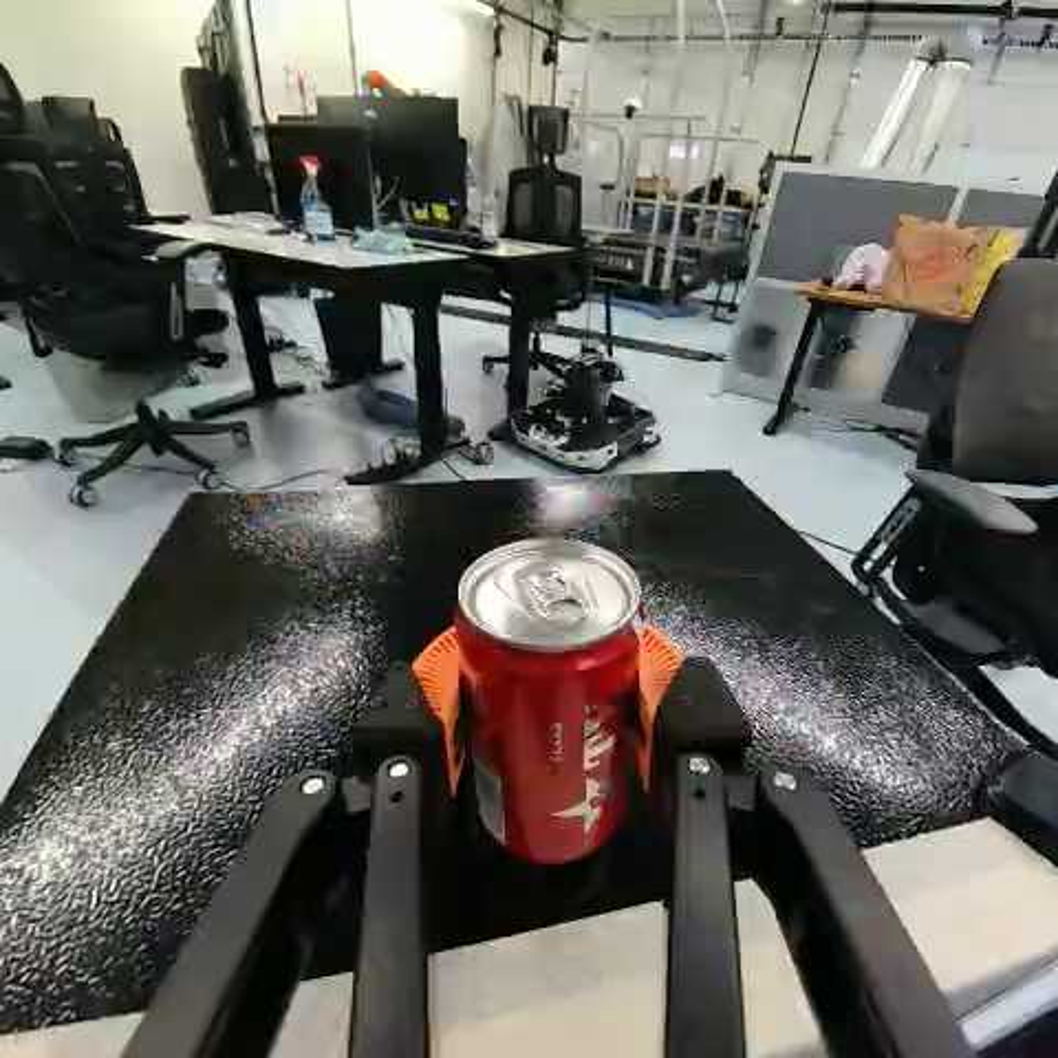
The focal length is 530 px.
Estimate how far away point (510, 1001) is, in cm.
16.5
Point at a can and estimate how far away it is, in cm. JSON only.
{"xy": [545, 616], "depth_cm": 15.8}
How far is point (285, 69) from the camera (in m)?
5.14
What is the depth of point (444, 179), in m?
1.95
